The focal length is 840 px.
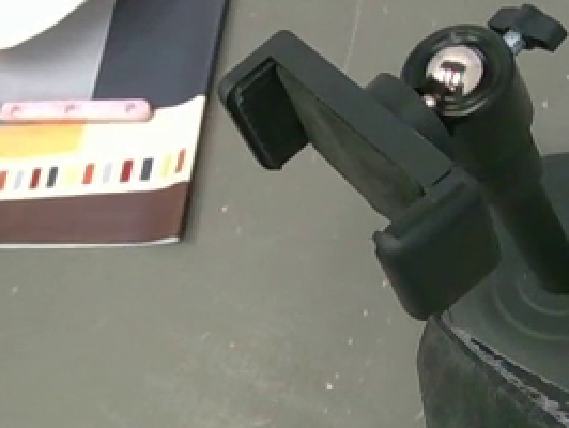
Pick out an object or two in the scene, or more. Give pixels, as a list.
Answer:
- stand (469,165)

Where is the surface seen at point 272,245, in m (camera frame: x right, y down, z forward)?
(-0.007, 0.015, 0.416)

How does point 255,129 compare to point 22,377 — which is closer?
point 255,129

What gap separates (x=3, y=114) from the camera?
537 mm

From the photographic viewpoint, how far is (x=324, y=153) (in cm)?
22.4

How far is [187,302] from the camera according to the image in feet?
1.393

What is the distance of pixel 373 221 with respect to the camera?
0.396 meters

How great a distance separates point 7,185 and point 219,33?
0.539 feet

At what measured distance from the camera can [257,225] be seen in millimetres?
423

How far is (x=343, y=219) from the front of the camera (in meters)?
0.403

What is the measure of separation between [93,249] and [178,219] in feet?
0.193

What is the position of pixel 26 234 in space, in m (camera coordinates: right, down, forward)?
(-0.155, 0.012, 0.493)

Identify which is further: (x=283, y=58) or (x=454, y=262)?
(x=283, y=58)

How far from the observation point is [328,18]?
0.452 m

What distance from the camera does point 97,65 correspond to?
0.517 meters

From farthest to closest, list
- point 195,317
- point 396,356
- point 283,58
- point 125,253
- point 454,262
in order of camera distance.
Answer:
point 125,253
point 195,317
point 396,356
point 283,58
point 454,262

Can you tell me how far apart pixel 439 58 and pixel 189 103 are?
279 mm

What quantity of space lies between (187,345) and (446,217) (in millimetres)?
265
